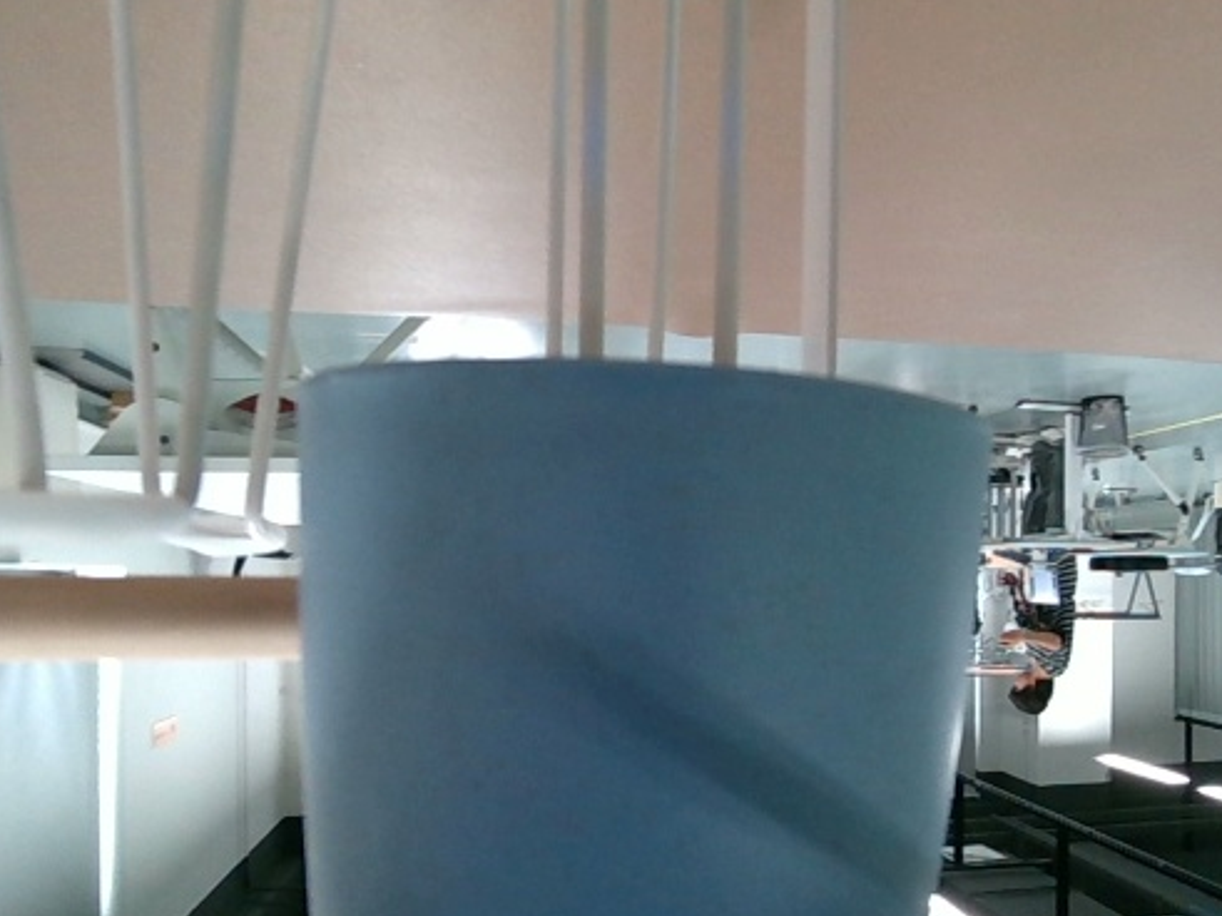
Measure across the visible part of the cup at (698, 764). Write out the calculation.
Real size ≈ 7.1 cm
Edges: (304, 764), (946, 764)
Apparent size = 946 - 304 = 642 px
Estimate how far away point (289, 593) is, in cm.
15.4
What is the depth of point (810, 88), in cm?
29.0
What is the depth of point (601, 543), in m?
0.087
